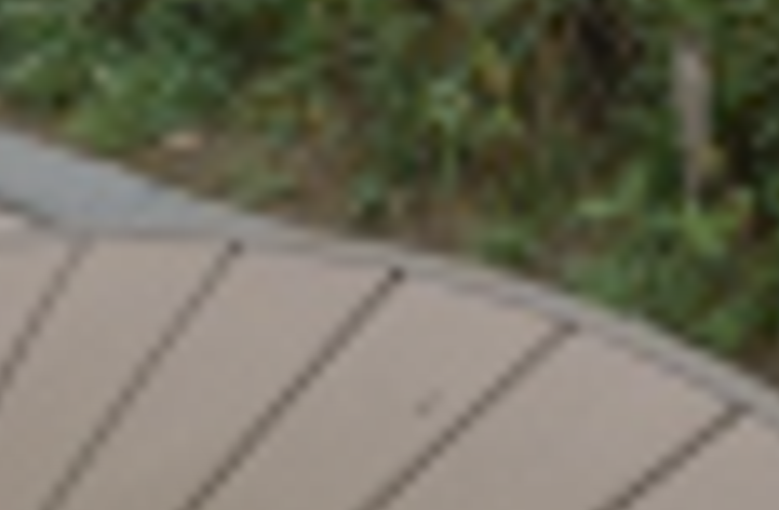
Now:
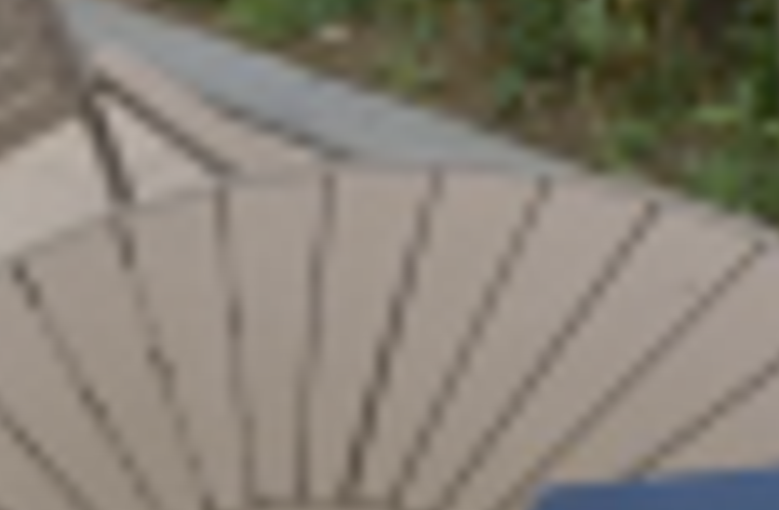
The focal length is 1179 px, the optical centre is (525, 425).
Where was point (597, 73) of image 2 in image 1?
[467, 169]
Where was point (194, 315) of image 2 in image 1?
out of view
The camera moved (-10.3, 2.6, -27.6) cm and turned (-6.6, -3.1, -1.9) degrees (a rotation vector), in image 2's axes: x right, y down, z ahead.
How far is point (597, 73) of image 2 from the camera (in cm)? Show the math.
In image 1: (467, 169)
Lens distortion: too large to triangulate
Depth ≈ 189.9 cm
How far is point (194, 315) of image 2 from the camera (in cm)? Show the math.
In image 1: out of view, so can't triangulate
Depth ≈ 66.1 cm
